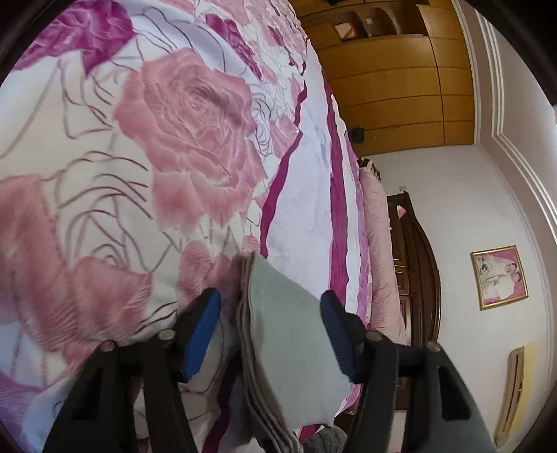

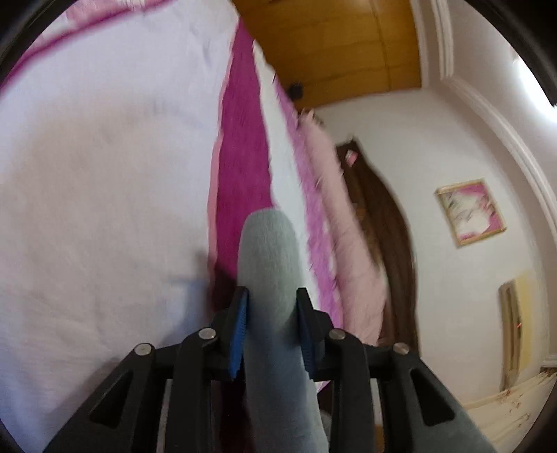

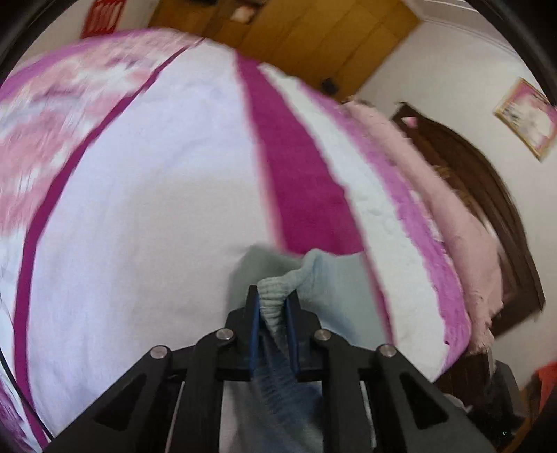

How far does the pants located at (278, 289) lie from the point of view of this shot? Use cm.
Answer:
11.3 cm
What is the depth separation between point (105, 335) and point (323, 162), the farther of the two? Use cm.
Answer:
33.0 cm
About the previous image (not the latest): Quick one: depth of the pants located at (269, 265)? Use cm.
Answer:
12.0 cm
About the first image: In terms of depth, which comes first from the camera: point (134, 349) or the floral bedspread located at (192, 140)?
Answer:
point (134, 349)
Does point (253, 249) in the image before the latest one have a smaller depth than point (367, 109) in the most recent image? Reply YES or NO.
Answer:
YES
